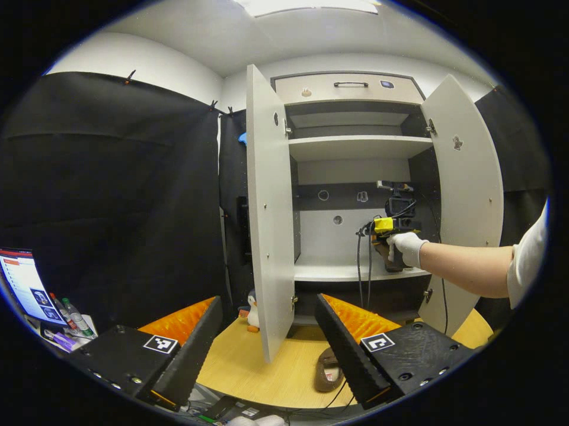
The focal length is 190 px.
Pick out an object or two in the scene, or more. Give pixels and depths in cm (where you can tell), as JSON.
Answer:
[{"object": "handle", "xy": [351, 84], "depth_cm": 46.6}, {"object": "wooden floor", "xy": [251, 367]}, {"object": "lit screen", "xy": [26, 284]}, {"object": "small penguin toy", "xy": [252, 310], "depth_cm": 73.9}, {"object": "white shoe cabinet", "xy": [358, 148], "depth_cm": 54.1}]

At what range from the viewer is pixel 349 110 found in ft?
1.83

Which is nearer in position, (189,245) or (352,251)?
(352,251)

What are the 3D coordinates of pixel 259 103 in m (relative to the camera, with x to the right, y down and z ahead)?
(-0.043, -0.238, 0.305)

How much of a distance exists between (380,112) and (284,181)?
0.51 meters

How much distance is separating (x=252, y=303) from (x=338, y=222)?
536 mm

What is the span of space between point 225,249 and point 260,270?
3.676ft

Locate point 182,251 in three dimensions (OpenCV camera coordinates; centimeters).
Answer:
(-57.4, 24.8, 94.7)

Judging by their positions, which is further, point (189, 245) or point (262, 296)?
point (189, 245)

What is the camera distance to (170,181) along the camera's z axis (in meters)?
0.87

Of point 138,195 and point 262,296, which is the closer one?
point 262,296

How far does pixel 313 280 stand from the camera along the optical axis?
0.51m

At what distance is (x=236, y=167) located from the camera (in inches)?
48.67

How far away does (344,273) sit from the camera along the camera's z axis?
529 millimetres

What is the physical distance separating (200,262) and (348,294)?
0.87 meters

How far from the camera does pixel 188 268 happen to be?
975 mm

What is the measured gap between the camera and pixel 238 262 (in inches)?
51.06

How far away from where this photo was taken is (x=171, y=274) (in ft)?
2.83
